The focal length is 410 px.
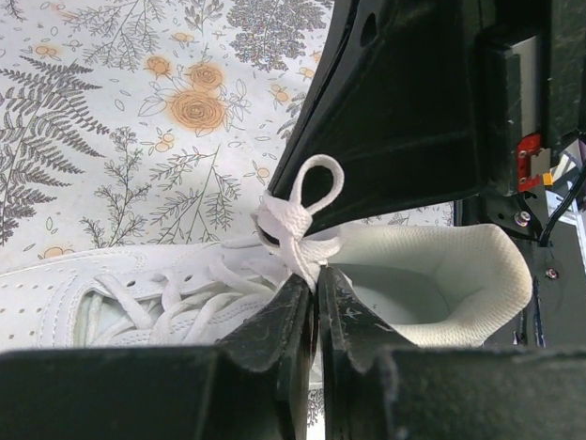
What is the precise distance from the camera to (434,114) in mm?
123

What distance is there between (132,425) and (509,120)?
116 mm

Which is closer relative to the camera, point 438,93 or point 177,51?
point 438,93

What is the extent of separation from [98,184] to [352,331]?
0.820 feet

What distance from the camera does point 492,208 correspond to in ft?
1.142

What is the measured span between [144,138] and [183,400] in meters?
0.307

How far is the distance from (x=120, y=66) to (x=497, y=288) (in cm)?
32.4

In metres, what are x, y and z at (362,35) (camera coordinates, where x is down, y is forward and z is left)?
(-0.052, 0.112, -0.019)

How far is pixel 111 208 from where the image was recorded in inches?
10.86

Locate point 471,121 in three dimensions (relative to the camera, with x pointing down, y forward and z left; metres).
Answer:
(-0.030, 0.119, -0.054)

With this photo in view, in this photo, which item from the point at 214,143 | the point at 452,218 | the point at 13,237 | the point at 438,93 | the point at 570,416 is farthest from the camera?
the point at 452,218

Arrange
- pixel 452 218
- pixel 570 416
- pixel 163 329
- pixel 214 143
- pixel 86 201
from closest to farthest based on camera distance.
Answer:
pixel 570 416
pixel 163 329
pixel 86 201
pixel 214 143
pixel 452 218

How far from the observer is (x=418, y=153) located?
13.1 centimetres

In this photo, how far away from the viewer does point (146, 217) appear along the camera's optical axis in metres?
0.279

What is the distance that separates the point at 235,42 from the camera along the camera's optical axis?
0.390 meters

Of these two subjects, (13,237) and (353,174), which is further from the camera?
(13,237)

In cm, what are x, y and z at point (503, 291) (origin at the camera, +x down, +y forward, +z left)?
(3.3, 17.7, -9.7)

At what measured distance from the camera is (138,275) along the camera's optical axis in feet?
0.630

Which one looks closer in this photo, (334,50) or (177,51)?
(334,50)

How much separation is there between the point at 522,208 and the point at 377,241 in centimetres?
21.6

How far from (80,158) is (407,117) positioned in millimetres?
246

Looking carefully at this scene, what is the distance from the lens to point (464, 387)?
0.030 meters

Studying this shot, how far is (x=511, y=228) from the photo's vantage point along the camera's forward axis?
0.342m
